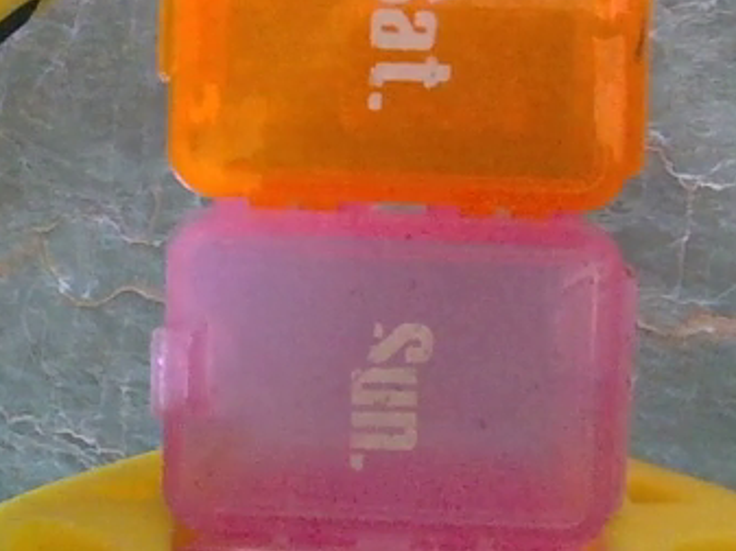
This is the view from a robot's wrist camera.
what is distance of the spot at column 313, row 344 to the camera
approx. 71 millimeters
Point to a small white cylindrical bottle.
no small white cylindrical bottle in view
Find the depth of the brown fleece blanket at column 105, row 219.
can't see any brown fleece blanket
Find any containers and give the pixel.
column 400, row 71
